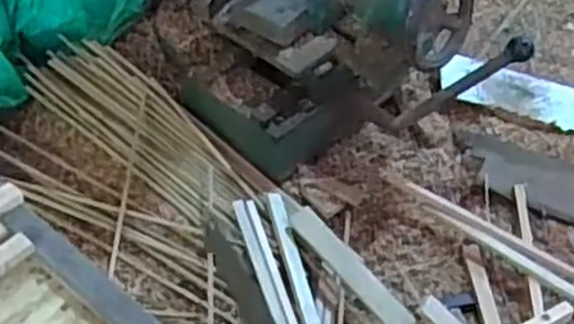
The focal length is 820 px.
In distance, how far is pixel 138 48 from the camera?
1.059m

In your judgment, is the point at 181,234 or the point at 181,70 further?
the point at 181,70

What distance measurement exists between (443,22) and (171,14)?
1.156 feet

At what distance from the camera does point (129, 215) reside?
3.036 feet

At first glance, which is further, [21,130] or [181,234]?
[21,130]

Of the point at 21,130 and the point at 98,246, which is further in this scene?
the point at 21,130

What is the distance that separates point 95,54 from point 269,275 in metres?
0.374

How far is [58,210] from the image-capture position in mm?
924

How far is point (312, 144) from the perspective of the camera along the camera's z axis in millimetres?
971

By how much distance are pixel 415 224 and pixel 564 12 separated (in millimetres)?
504

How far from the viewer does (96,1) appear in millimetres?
1063

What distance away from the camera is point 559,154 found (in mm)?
1049

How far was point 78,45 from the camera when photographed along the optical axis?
1058 millimetres

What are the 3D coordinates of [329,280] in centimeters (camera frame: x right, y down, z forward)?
(4.7, 12.9, 89.5)

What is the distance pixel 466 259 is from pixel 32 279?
56.7 centimetres

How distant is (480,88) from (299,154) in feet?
0.925

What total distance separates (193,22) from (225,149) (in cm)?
16.8

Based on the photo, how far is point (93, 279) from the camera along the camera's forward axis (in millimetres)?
509

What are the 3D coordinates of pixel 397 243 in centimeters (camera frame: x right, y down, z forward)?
(13.0, 9.6, 96.0)

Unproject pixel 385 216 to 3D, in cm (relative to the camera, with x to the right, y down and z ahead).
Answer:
(11.8, 6.5, 97.0)

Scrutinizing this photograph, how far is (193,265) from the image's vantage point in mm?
902
